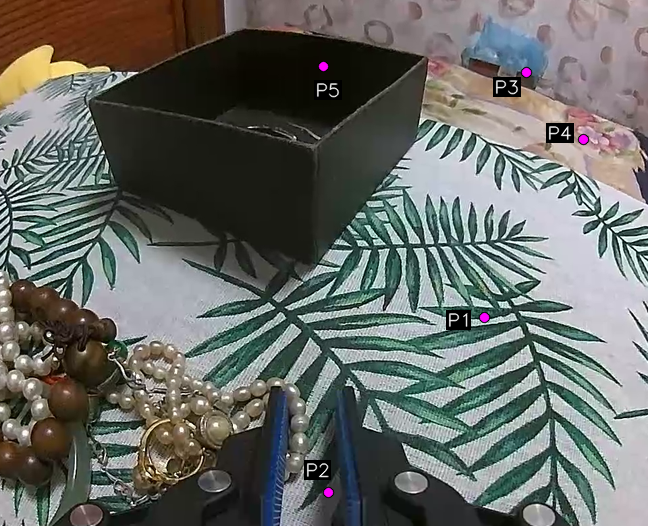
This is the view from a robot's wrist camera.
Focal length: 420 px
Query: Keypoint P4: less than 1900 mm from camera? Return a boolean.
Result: True
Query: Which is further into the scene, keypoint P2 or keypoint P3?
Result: keypoint P3
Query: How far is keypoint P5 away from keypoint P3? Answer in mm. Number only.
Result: 1729
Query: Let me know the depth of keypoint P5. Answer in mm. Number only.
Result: 235
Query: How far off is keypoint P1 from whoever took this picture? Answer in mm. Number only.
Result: 154
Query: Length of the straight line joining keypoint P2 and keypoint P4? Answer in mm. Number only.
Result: 1194
